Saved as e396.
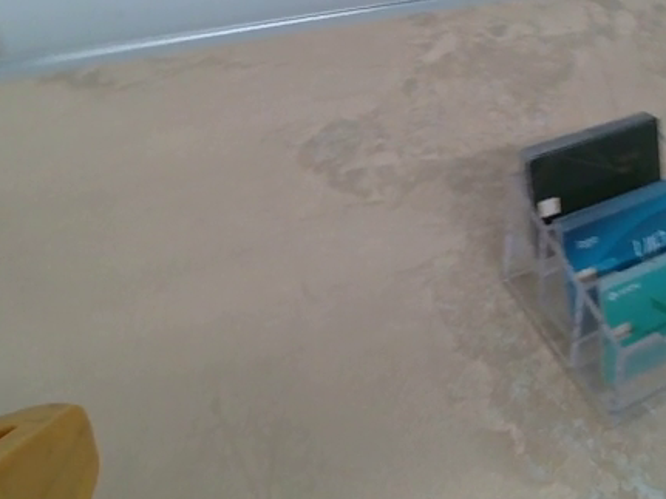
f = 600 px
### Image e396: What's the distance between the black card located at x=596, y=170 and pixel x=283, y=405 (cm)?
19.8 cm.

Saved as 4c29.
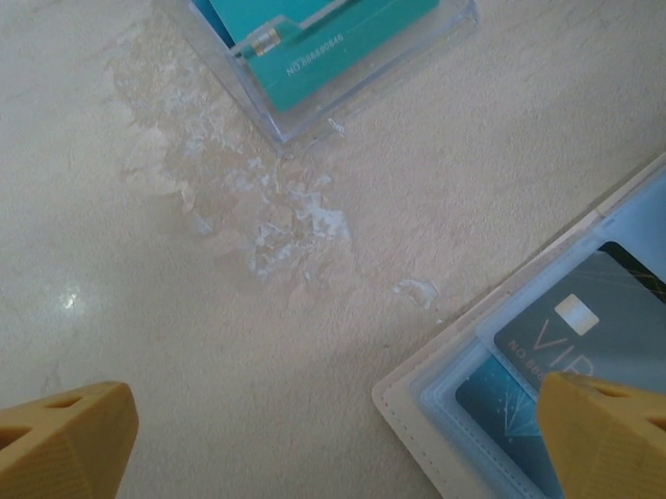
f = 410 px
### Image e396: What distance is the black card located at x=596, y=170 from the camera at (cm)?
30.4 cm.

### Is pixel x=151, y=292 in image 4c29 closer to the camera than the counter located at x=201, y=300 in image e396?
Yes.

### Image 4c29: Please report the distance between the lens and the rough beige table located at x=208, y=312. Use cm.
15.6 cm.

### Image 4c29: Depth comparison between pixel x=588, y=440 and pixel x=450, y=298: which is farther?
Pixel x=450, y=298.

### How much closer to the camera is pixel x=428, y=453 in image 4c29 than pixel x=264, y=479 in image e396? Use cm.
15.0 cm.

